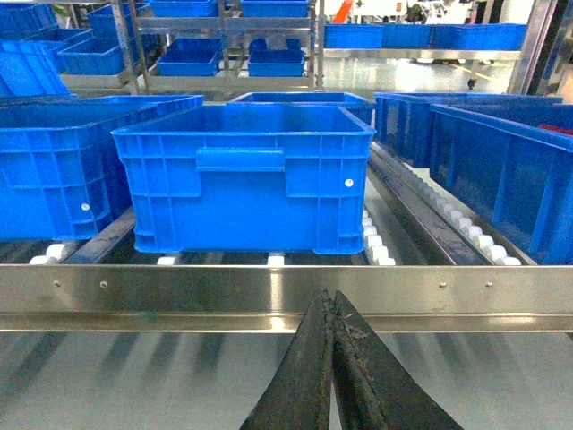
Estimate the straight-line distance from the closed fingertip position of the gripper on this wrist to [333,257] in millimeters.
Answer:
406

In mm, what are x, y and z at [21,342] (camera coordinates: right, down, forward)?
(-619, 276, 808)

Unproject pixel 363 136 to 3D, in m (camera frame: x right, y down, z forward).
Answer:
(0.080, -0.099, 0.418)

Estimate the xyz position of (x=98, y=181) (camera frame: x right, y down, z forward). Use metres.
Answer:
(-0.287, -0.059, 0.522)

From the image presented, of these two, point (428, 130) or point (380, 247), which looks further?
point (428, 130)

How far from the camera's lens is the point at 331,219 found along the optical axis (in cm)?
46.6

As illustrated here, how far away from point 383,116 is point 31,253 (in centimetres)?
95.2

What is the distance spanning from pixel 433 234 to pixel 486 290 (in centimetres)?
10.1

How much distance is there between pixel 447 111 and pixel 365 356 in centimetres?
76.5

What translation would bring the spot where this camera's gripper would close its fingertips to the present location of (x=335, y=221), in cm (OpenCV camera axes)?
(4.5, -2.3, 36.7)

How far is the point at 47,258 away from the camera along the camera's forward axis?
19.07 inches

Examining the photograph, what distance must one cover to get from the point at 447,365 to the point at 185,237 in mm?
620

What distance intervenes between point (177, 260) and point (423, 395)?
1.526 ft

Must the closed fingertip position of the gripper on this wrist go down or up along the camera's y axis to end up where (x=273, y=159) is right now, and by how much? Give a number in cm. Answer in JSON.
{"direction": "up", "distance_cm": 9.6}

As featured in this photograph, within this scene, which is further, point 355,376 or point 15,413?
point 15,413

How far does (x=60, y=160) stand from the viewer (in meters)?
0.475

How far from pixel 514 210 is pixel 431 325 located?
0.754 feet

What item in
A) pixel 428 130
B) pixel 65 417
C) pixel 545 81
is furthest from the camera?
pixel 545 81

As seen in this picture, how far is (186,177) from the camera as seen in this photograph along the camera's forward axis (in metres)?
0.444

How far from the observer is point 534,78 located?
110.3cm

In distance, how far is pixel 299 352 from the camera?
7.3 centimetres

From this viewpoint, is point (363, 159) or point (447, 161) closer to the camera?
point (363, 159)

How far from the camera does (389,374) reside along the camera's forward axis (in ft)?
0.225

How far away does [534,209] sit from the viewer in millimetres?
485

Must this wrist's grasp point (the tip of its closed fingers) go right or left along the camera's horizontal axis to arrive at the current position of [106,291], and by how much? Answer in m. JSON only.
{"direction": "left", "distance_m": 0.227}

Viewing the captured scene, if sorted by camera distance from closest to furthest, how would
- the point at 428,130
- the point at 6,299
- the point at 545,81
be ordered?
1. the point at 6,299
2. the point at 428,130
3. the point at 545,81

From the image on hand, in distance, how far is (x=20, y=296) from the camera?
42.2cm
